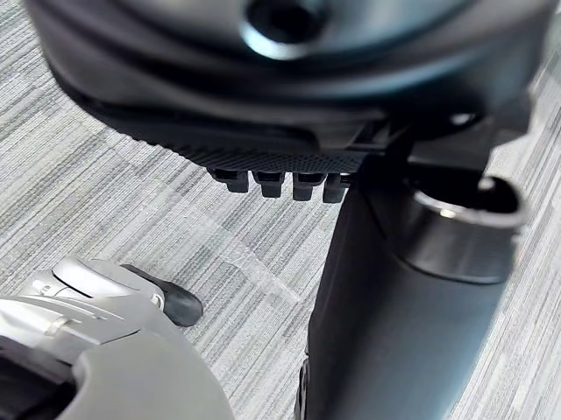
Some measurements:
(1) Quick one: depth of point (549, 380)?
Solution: Approx. 82.7 centimeters.
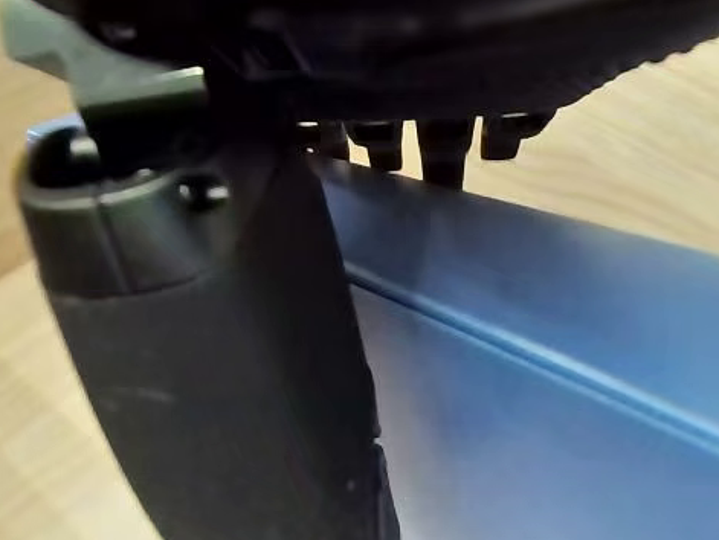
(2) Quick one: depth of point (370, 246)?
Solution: Approx. 9.2 centimeters.
